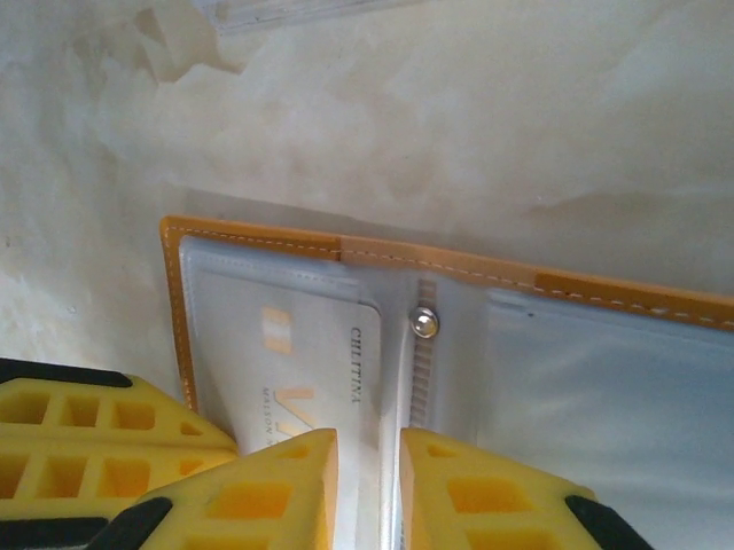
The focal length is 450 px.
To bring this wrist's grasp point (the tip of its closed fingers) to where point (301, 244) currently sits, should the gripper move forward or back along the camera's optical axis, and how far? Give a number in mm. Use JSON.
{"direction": "forward", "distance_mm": 18}

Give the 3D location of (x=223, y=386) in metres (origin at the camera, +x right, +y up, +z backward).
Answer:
(-0.043, -0.032, -0.133)

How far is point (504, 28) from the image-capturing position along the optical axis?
0.08 meters

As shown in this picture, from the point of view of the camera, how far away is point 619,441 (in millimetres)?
83

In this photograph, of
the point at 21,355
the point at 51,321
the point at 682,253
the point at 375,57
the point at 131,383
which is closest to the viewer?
the point at 682,253

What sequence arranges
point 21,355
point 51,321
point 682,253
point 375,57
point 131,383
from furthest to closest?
point 21,355, point 51,321, point 131,383, point 375,57, point 682,253

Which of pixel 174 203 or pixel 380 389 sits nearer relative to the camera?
pixel 380 389

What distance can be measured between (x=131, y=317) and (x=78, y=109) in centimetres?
7.5

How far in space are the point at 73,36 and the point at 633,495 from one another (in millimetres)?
202

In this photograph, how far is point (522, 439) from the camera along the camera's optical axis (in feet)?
0.30

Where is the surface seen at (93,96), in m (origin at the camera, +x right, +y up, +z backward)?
(-0.092, 0.061, -0.149)

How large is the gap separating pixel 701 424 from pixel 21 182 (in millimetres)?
242

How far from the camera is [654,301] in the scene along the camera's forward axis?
0.07 metres

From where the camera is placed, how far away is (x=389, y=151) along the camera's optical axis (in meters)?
0.10

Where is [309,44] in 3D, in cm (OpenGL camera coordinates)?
(-1.3, 5.3, -10.1)

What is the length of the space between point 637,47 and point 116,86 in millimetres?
144

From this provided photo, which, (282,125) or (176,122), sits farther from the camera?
(176,122)

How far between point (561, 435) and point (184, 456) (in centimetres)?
8.9

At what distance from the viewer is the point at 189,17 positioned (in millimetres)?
119

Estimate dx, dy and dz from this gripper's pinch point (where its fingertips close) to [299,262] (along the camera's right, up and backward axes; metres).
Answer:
(-0.017, 0.039, -0.017)

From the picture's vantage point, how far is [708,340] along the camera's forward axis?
0.07 meters

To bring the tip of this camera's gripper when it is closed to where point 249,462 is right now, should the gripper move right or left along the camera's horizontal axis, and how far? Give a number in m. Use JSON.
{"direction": "left", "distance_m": 0.020}

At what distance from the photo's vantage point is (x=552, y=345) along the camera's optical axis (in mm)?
86

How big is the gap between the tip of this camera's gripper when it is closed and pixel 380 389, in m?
0.02

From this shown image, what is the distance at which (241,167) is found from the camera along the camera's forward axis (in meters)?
0.12

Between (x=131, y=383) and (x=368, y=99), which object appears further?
(x=131, y=383)

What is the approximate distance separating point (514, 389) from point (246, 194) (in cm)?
8.3
